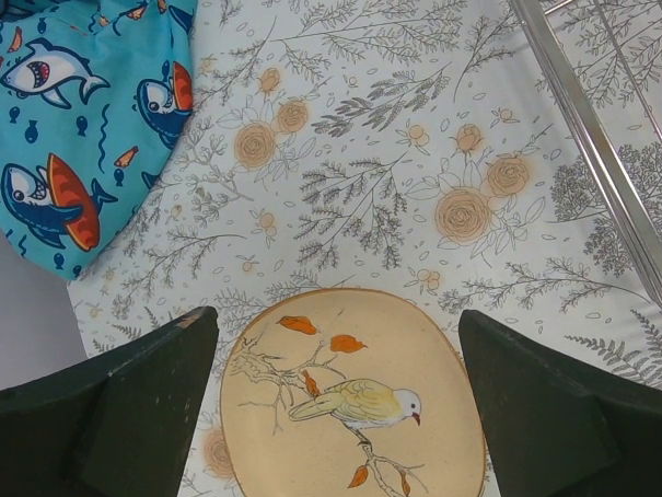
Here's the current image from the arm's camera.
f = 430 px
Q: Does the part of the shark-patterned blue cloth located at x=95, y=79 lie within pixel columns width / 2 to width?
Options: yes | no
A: no
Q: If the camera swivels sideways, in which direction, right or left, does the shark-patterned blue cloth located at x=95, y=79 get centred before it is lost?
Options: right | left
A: left
